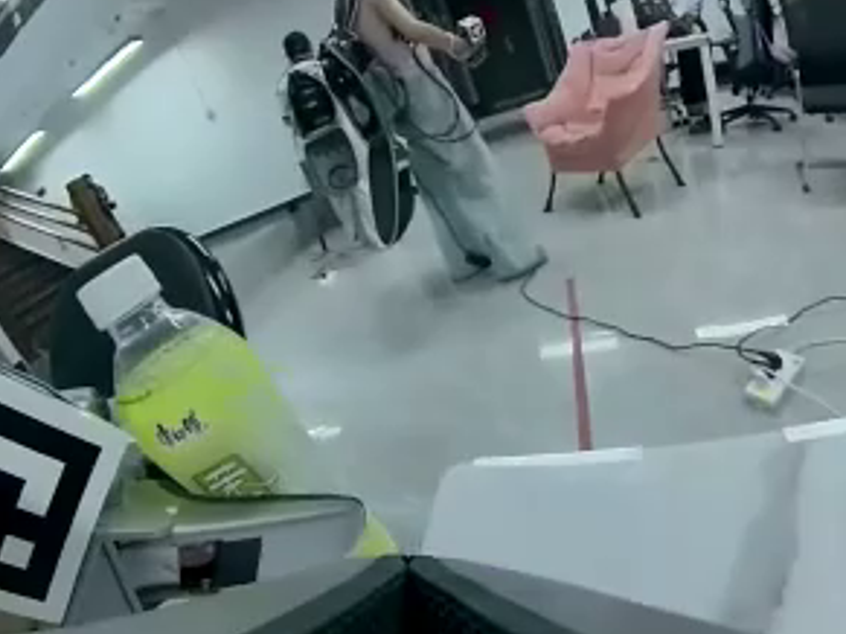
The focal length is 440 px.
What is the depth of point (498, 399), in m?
1.234
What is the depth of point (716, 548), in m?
0.298
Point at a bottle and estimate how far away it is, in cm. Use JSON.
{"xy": [193, 391], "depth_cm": 16.0}
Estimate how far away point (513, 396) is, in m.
1.224
